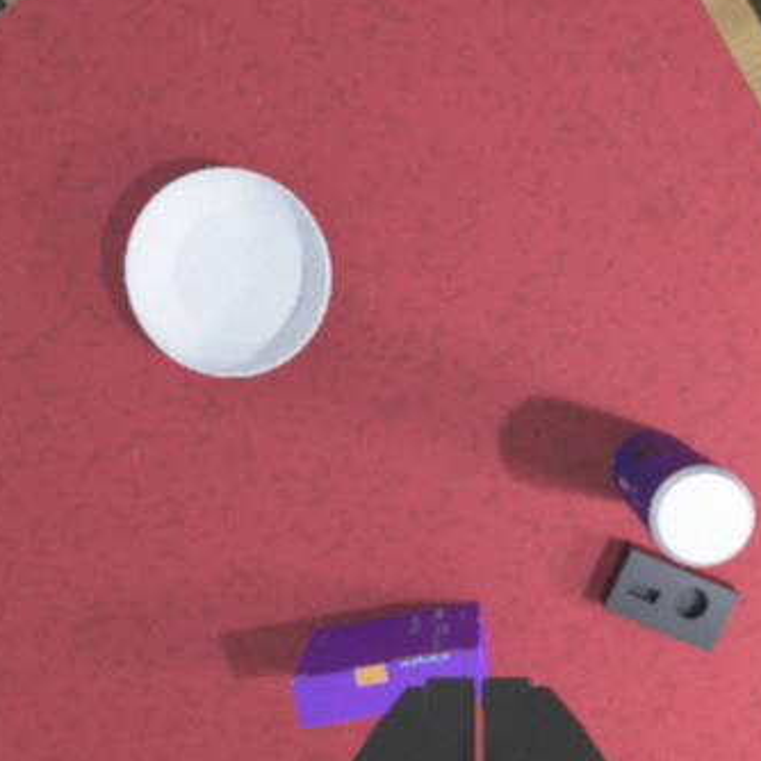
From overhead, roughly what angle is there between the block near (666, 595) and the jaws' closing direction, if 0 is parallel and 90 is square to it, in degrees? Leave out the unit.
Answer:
24
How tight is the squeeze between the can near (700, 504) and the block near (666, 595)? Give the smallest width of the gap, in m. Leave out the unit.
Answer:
0.024
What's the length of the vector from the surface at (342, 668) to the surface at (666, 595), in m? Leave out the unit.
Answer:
0.211
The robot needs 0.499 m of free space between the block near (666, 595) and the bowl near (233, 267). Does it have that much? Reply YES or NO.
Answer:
NO
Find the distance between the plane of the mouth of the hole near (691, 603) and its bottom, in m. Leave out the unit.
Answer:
0.013
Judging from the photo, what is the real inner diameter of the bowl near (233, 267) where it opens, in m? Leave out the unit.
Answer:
0.122
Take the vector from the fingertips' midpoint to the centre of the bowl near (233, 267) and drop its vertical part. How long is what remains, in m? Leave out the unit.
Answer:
0.169
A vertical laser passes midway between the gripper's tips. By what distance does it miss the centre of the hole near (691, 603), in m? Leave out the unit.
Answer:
0.194
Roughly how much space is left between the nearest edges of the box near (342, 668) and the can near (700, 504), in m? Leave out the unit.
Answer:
0.119
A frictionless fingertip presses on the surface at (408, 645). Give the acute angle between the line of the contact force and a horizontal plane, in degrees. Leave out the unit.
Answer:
0
